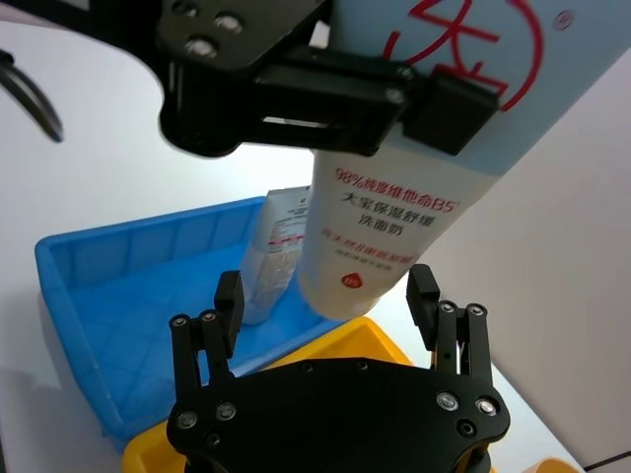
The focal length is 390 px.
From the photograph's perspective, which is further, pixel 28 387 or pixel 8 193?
pixel 8 193

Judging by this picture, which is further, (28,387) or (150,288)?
(150,288)

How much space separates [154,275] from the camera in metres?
0.404

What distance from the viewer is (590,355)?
16.75 inches

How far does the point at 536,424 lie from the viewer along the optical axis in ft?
1.490

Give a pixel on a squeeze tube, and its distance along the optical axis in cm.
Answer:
[394, 197], 11.6 cm

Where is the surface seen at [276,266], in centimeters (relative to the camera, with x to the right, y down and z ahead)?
(-3.6, 2.7, 33.9)

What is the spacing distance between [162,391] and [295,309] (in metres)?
0.162

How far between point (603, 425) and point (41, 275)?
22.74 inches

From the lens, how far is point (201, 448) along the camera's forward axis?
0.084 metres

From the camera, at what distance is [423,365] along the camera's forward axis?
1.500 feet

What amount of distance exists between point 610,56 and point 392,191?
58mm

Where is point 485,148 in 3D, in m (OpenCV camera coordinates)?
(0.048, -0.025, 0.110)

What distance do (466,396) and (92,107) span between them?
630 mm

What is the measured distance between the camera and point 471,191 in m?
0.111

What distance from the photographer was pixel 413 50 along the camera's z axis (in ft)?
0.310

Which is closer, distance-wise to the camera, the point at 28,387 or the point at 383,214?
the point at 383,214

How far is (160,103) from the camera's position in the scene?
0.621 meters
